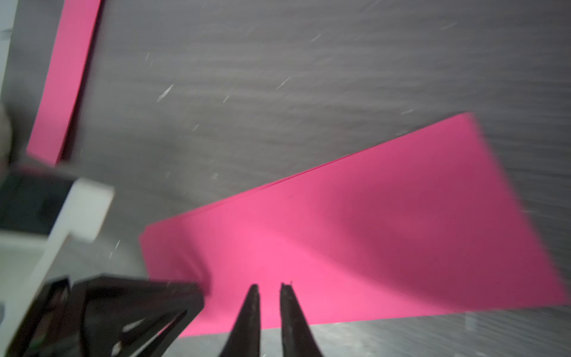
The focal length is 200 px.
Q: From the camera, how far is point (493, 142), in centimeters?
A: about 12 centimeters
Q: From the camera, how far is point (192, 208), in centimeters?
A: about 20 centimeters
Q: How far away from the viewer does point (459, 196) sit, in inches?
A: about 5 inches
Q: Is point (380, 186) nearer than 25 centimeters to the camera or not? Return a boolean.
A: true
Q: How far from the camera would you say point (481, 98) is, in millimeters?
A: about 124 millimeters
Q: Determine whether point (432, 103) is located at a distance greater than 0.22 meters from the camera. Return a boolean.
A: false
